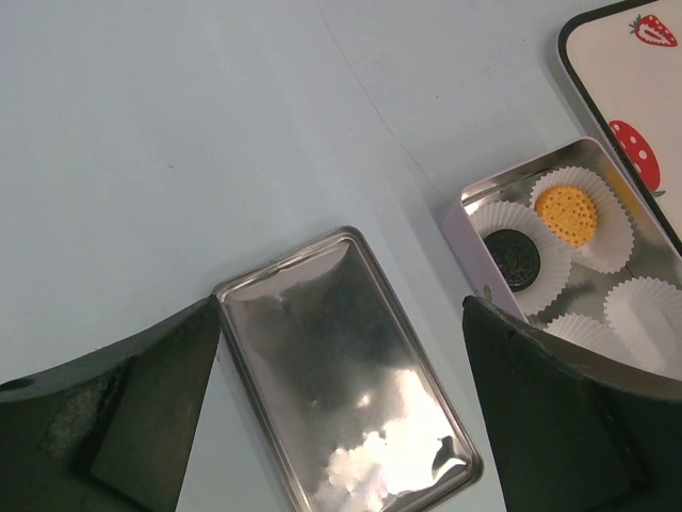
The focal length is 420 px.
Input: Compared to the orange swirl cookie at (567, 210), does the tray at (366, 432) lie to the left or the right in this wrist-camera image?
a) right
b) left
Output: b) left
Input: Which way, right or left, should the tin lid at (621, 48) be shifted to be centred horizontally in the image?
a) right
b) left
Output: b) left
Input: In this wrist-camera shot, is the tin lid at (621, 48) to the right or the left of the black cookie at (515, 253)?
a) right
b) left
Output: a) right
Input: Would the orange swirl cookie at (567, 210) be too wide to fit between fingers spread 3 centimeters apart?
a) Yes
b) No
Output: a) Yes
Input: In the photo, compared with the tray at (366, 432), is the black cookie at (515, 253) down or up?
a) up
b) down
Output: a) up
